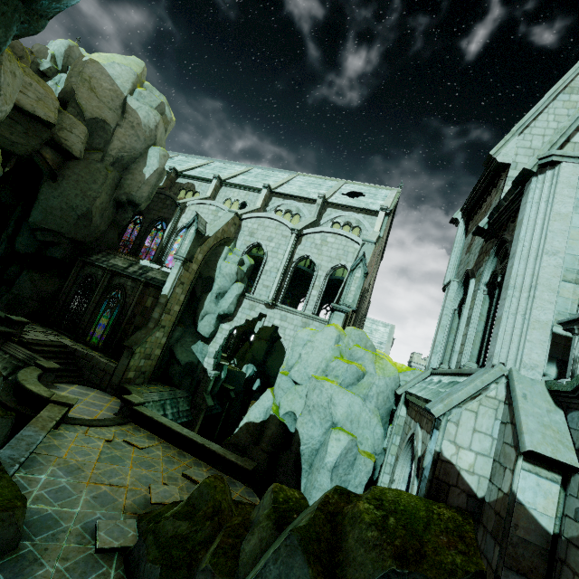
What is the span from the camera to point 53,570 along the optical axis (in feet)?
21.1

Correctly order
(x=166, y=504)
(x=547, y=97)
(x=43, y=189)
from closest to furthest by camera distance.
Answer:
(x=166, y=504), (x=547, y=97), (x=43, y=189)

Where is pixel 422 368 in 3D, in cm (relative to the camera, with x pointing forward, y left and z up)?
(4706, -2155, -1287)

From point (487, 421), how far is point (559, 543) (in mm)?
1962

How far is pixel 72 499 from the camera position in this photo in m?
8.59

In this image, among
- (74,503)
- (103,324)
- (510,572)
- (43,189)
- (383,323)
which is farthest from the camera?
(383,323)

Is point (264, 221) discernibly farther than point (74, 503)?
Yes

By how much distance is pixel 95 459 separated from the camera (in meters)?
10.9

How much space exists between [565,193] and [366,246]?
45.9ft

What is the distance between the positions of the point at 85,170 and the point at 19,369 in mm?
14665

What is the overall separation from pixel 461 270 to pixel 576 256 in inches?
285

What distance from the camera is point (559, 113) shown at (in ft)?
36.2

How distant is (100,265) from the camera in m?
22.7

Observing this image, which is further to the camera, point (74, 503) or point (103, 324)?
point (103, 324)

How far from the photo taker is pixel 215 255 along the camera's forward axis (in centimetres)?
2361

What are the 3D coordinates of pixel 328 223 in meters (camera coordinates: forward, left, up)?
(27.41, -3.73, 6.21)

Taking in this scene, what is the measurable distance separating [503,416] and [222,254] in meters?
21.0

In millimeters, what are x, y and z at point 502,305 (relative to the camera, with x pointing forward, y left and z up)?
(6867, -5054, -376)

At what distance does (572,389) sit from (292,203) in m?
26.4

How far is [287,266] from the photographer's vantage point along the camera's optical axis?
23.1 metres

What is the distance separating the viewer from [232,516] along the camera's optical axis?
754cm

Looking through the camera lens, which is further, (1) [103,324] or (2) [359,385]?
(1) [103,324]

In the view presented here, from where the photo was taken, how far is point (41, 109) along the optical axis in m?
18.2
